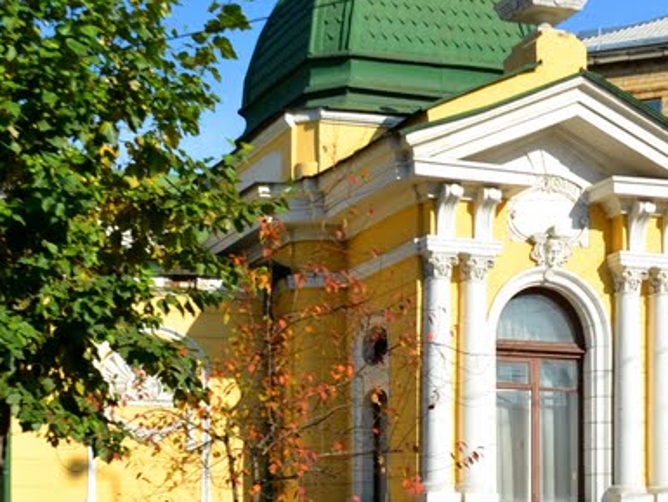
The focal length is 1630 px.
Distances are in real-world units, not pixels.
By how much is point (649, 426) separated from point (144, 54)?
780 cm

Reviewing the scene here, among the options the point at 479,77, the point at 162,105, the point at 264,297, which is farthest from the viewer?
the point at 479,77

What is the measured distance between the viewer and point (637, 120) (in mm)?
17981

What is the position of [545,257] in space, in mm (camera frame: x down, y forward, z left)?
(82, 18089, -2337)

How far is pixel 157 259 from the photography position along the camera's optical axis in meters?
13.7

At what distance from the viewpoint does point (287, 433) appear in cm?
1325

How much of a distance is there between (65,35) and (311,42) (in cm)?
881

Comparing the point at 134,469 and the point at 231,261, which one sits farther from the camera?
the point at 134,469

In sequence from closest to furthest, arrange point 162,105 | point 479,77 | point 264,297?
point 162,105
point 264,297
point 479,77

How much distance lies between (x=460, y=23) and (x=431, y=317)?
5.84 m

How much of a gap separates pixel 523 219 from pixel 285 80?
501 centimetres

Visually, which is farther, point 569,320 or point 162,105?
point 569,320

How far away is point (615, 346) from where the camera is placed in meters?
18.3

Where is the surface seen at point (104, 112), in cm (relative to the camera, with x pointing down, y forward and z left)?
(-113, 1333, 187)

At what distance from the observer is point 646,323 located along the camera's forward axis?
1842 centimetres

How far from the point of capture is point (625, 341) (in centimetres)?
1816

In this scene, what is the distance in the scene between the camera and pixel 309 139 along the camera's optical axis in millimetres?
20654

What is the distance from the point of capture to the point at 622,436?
17949 mm

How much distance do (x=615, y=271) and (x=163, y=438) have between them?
6154mm

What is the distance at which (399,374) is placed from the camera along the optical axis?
58.5 ft

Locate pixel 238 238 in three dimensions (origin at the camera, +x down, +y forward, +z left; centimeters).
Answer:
(-15, 2009, 118)

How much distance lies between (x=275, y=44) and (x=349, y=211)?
4.76 meters

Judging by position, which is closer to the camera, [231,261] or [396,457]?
[231,261]
